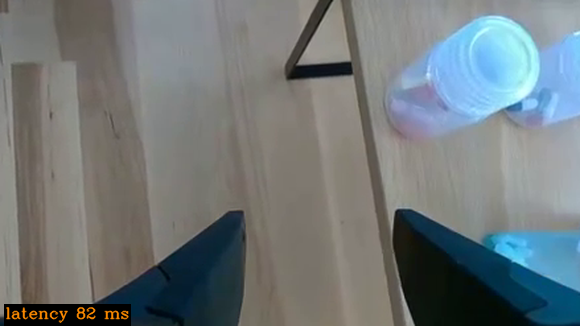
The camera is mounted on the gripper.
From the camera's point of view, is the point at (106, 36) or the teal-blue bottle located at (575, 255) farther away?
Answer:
point at (106, 36)
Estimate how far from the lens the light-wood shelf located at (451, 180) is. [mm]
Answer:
200
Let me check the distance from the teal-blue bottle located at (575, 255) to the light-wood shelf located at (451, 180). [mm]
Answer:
62
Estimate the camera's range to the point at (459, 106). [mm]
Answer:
152
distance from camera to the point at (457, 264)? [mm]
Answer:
75
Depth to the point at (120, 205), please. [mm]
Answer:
305
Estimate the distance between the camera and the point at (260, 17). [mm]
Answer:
346
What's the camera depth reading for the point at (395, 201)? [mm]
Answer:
193
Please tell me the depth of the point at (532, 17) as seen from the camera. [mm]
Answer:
222
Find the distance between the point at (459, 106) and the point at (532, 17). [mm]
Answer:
112
